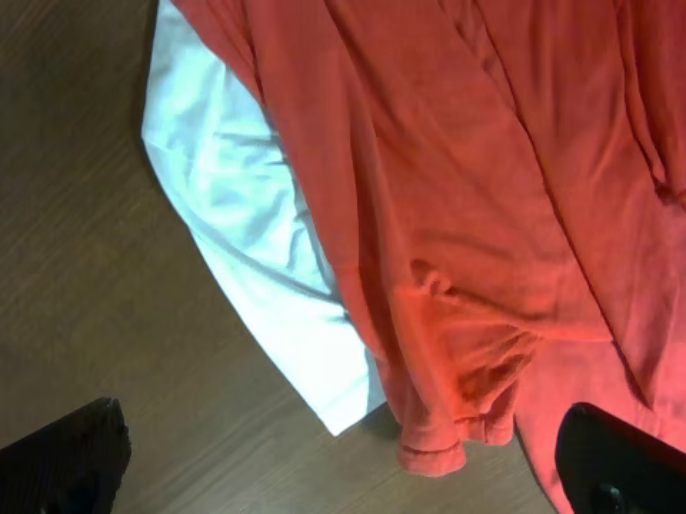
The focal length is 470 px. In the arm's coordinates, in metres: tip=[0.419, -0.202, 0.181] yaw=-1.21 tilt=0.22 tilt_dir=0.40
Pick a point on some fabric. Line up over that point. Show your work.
Fabric: pixel (210, 140)
Going straight down, the gripper lands at: (346, 255)
Gap right in the image ≈ -0.077 m
Gap up in the image ≈ 0.063 m
Image right, in the arm's axes = (cos(yaw), sin(yaw)) = (cos(-1.21), sin(-1.21)) = (0.353, -0.936)
Image up, in the arm's axes = (-sin(yaw), cos(yaw)) = (0.936, 0.353)
Move = gap right · image right + gap up · image up = -0.077 · (0.353, -0.936) + 0.063 · (0.936, 0.353) = (0.032, 0.094) m
Goal = tip + move = (0.419, -0.202) + (0.032, 0.094) = (0.451, -0.108) m
Length of the move = √(0.032² + 0.094²) = 0.099 m
Lined up before moving (within 0.02 m)? 0.099 ≥ 0.02, so no
